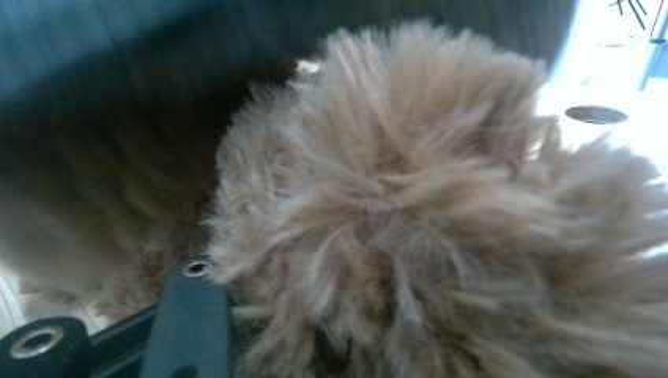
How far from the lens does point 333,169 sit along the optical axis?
7.6 centimetres

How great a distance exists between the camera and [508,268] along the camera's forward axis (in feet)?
0.203

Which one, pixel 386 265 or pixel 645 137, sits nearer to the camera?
pixel 386 265

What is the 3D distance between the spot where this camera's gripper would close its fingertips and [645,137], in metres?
0.310

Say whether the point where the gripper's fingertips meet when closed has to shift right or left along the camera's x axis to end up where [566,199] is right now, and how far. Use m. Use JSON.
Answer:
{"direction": "right", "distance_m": 0.036}

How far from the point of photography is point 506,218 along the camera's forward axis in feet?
0.205

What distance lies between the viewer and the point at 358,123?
0.076m

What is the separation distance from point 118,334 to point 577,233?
0.092 meters

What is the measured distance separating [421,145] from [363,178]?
1.4cm

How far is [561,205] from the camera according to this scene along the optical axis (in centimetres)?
6.5

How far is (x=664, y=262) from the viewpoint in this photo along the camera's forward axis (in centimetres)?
6.1

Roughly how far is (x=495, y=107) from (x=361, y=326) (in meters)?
0.053

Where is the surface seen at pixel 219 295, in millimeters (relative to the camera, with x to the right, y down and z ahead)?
(-24, 23, 72)

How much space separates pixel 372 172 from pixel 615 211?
0.153 feet

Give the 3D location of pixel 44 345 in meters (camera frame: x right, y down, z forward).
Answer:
(-0.051, 0.028, 0.061)

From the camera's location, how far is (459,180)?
0.221 feet

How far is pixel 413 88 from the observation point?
7.7 centimetres

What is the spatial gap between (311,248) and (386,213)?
0.017 metres

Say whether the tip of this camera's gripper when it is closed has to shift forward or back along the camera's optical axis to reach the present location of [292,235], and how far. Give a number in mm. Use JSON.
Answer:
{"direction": "back", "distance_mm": 39}

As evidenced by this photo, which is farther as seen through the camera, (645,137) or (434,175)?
(645,137)

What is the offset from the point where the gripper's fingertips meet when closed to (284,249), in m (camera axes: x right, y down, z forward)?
(-0.019, 0.007, -0.039)

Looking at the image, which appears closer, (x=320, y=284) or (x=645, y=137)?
(x=320, y=284)

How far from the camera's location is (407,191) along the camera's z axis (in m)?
0.068

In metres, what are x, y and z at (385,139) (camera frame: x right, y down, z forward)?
(0.011, -0.011, 0.074)

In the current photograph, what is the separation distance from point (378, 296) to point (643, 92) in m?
0.460
